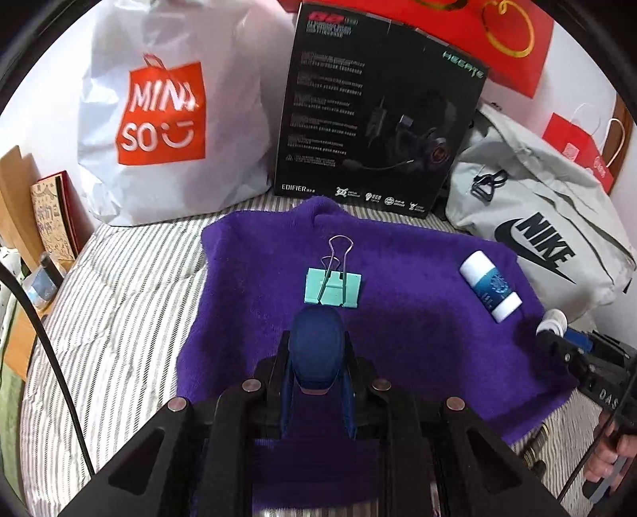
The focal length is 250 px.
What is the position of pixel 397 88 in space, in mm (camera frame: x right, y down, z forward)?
(82, -187, 180)

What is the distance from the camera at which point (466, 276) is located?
225 millimetres

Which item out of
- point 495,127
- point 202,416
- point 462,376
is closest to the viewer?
point 202,416

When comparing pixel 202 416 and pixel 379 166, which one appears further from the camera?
pixel 379 166

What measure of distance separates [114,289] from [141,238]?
0.218 ft

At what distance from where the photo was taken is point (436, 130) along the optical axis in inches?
8.35

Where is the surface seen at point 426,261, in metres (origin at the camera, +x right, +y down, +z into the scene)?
(0.115, -0.016, 0.235)

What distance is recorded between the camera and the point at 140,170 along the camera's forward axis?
0.16 metres

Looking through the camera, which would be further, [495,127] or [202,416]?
[495,127]

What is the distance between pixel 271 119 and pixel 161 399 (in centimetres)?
27.2

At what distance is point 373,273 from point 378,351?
0.08 m

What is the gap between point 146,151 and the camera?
0.14 meters

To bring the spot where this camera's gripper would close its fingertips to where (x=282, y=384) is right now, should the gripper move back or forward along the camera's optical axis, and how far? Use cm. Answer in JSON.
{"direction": "back", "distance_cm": 5.3}

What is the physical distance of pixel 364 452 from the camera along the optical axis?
0.12 m

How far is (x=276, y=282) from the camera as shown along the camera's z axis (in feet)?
0.63

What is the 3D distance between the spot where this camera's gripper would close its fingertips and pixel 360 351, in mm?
53

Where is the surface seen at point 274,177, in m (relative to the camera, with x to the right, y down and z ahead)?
(-0.048, -0.119, 0.275)

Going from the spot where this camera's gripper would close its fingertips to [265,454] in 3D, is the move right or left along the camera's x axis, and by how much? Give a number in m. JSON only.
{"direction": "left", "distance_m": 0.028}

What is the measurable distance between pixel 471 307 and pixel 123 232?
38.4 cm

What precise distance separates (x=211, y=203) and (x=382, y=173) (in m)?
0.19

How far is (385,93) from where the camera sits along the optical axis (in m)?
0.18

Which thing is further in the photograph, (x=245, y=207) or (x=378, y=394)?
(x=245, y=207)

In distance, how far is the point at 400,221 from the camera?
29.5 centimetres

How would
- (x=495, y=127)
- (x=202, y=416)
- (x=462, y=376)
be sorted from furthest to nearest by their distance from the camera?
(x=495, y=127) → (x=462, y=376) → (x=202, y=416)

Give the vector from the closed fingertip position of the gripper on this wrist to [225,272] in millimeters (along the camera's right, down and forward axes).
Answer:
(-63, -37, 33)

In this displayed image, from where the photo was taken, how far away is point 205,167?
18.2cm

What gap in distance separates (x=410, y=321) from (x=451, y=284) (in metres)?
0.08
